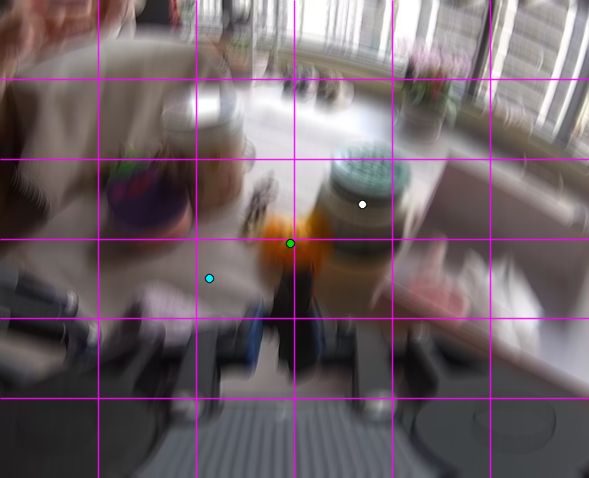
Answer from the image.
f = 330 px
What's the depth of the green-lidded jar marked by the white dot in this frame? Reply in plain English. About 23.5 centimeters from the camera.
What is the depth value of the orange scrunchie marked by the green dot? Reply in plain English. The orange scrunchie marked by the green dot sits about 26.2 centimeters away.
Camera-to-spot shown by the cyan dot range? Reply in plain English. 26.2 centimeters.
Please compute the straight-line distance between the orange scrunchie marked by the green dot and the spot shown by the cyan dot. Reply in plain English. Estimated: 7.3 centimeters.
